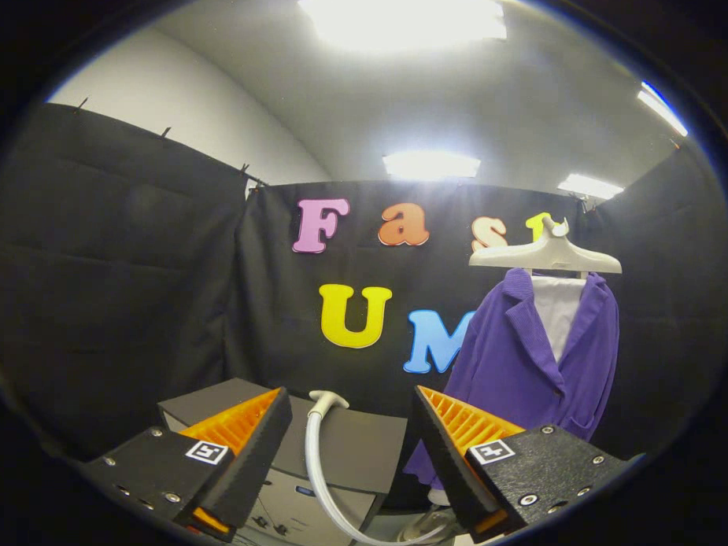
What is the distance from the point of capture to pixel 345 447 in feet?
1.26

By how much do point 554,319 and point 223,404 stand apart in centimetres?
75.2

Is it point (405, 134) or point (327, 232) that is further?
point (405, 134)

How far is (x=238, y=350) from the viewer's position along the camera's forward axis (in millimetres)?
1034

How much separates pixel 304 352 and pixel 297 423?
0.60 m

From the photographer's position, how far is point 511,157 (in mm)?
2381

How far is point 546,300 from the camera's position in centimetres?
40.3

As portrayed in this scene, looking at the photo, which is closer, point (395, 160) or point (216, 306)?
point (216, 306)

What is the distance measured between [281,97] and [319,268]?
6.315 ft

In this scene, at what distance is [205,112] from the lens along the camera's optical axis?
1125 millimetres

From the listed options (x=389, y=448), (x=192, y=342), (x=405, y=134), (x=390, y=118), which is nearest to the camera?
(x=389, y=448)

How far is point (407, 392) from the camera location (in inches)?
38.07

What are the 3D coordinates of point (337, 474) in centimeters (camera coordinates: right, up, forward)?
(-3.8, -37.5, 29.1)

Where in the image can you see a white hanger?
(545, 255)

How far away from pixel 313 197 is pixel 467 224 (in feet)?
2.42

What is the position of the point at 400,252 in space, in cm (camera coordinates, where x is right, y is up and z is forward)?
(16.2, 10.1, 111.8)

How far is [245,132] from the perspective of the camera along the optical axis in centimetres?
160.5

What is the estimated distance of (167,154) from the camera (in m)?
0.76
